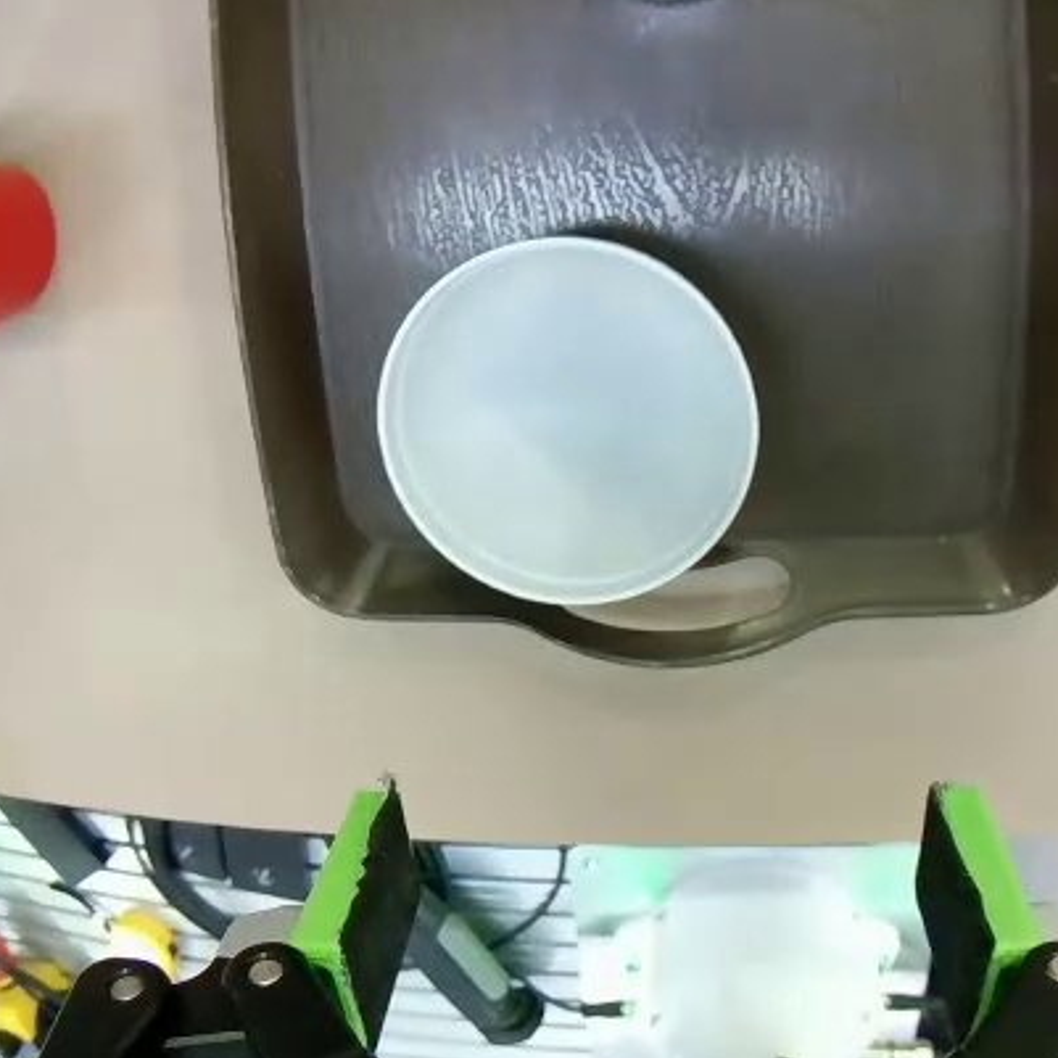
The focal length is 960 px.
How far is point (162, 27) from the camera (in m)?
0.283
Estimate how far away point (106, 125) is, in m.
0.298
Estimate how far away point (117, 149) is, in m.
0.302
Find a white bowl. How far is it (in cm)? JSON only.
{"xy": [568, 407], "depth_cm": 32.0}
